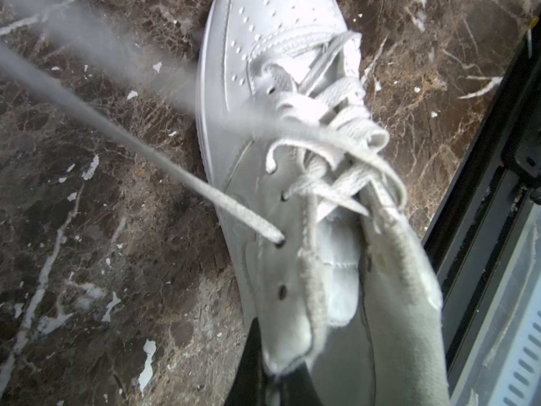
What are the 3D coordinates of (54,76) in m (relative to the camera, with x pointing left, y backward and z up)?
(0.157, -0.160, 0.086)

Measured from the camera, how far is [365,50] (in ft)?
0.67

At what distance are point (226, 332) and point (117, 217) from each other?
11.0 cm

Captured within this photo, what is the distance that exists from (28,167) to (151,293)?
11.8 centimetres

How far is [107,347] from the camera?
0.15 m

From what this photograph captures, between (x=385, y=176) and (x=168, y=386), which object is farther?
(x=168, y=386)

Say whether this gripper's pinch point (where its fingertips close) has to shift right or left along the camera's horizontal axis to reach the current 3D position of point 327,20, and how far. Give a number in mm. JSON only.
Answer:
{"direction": "right", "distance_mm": 29}

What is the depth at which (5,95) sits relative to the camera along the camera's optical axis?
0.504 feet

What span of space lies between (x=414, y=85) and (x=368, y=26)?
0.07 metres

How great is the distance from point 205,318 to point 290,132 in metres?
0.14

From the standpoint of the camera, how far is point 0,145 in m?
0.15

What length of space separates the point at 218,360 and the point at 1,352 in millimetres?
137

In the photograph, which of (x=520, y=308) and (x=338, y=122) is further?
(x=520, y=308)

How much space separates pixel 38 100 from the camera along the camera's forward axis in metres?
0.16

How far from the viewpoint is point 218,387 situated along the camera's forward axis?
0.17m

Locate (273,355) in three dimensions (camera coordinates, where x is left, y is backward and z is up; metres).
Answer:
(-0.001, -0.062, -0.038)

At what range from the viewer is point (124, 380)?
156 millimetres

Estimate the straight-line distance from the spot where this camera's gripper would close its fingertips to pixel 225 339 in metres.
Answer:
0.09

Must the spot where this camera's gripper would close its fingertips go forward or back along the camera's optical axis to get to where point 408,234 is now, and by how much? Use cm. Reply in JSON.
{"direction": "back", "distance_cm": 2.8}

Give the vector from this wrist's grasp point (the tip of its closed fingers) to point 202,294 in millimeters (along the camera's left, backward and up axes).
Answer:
(48, -71, -15)

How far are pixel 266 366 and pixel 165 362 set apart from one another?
0.14 m

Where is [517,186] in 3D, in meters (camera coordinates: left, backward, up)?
(-0.233, -0.219, 0.014)

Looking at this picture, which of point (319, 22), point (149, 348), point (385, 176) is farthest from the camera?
point (149, 348)

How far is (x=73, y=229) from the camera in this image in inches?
6.15

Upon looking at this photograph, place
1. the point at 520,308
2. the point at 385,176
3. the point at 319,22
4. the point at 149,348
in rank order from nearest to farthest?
the point at 385,176 → the point at 319,22 → the point at 149,348 → the point at 520,308

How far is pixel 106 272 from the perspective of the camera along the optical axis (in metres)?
0.16

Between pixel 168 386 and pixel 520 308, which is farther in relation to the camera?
pixel 520 308
